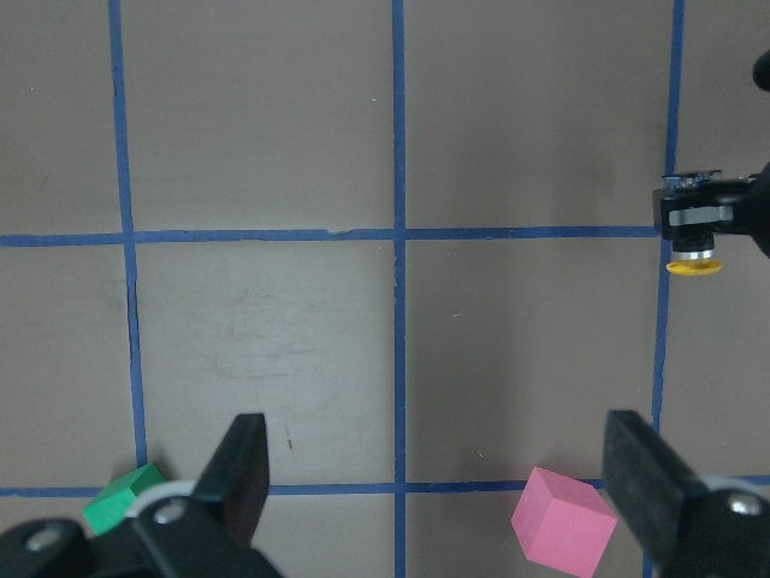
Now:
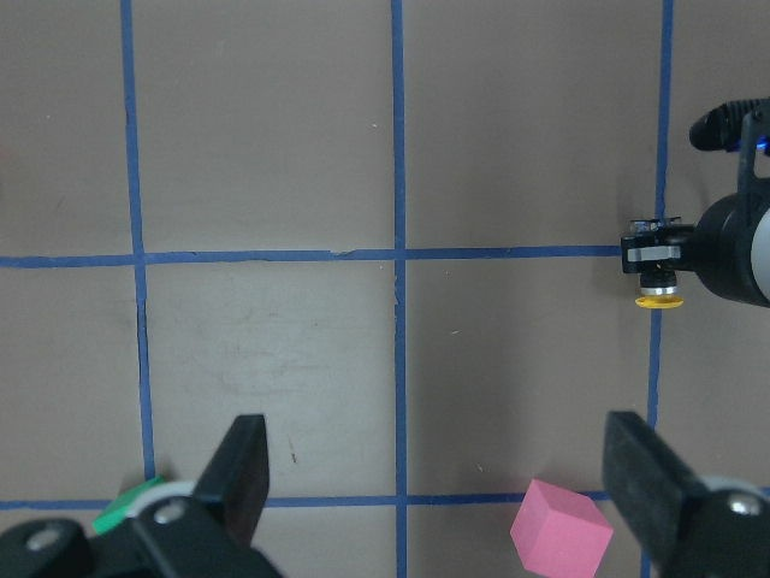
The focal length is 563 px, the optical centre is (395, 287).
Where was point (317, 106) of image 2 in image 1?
[313, 79]
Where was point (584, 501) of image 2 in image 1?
[587, 489]
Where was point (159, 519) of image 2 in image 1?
on the gripper
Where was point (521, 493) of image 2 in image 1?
[522, 480]
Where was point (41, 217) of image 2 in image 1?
[26, 194]
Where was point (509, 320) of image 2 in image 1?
[512, 303]
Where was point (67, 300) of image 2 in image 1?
[55, 280]
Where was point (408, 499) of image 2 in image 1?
[407, 486]
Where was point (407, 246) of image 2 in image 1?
[407, 225]
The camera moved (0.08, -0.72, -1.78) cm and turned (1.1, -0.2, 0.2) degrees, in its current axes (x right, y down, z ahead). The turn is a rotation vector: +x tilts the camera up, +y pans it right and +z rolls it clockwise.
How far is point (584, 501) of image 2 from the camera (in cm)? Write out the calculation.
Match in image 1: (587, 489)
Lens distortion: small
Without the rotation = (587, 489) rotated by (-1.1, 0.2, -0.2) degrees = (591, 501)
Parallax in x = 591 - 584 = 7 px, too small to triangulate
Depth: about 52.3 cm
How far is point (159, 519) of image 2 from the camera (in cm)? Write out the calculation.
Match in image 1: it moves with the camera, so can't triangulate
Depth: about 9.6 cm
